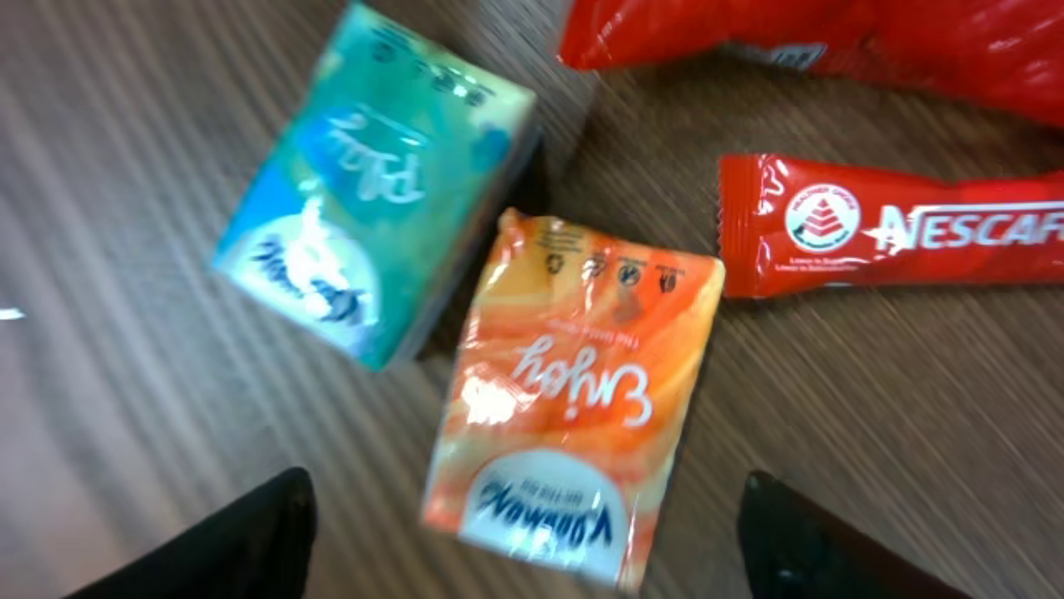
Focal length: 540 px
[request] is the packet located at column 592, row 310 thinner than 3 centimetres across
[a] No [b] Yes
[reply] a
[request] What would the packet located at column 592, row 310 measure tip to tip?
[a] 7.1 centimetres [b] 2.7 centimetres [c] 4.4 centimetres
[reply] a
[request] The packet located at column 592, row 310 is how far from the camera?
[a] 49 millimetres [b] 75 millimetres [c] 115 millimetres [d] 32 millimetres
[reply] c
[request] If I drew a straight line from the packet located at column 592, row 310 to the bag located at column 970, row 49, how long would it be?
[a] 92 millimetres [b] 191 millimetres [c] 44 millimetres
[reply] a
